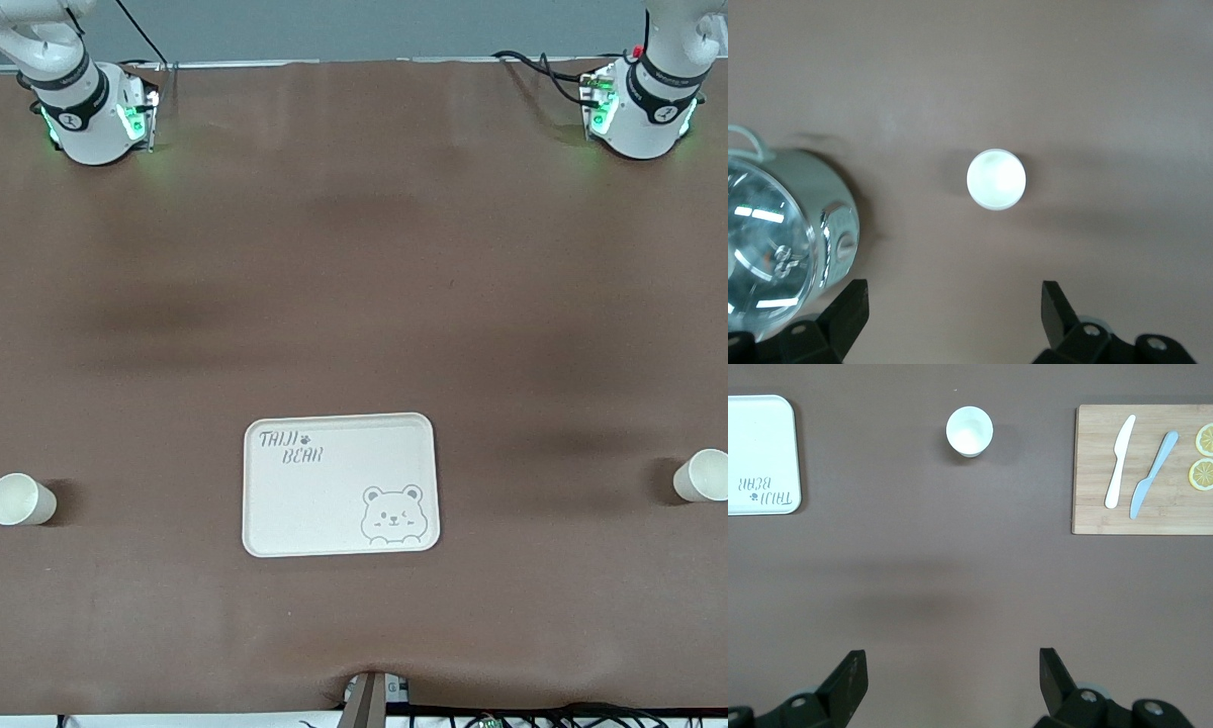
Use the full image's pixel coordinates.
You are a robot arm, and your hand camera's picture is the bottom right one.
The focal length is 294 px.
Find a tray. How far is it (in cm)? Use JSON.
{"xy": [761, 455], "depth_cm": 56.1}
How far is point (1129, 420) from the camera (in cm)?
53.3
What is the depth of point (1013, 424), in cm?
55.2
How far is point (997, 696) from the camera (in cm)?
61.0
